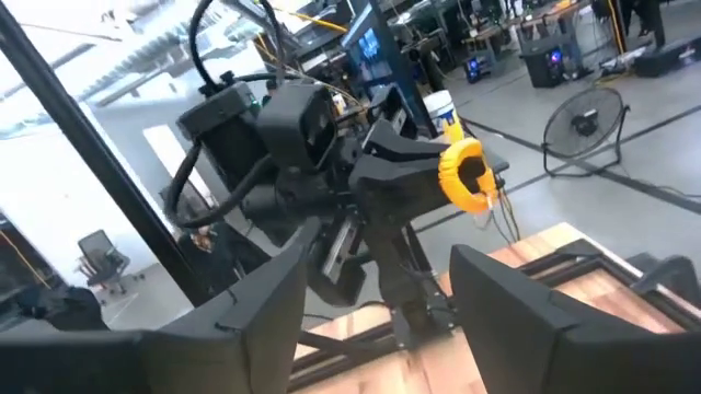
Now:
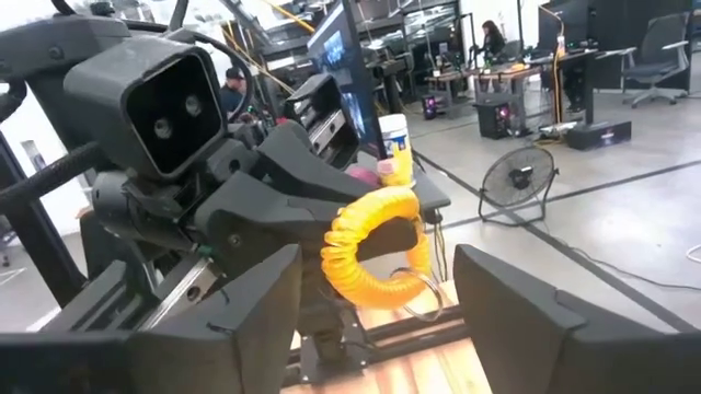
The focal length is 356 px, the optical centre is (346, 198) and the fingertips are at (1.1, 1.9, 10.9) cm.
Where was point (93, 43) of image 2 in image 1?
[240, 101]
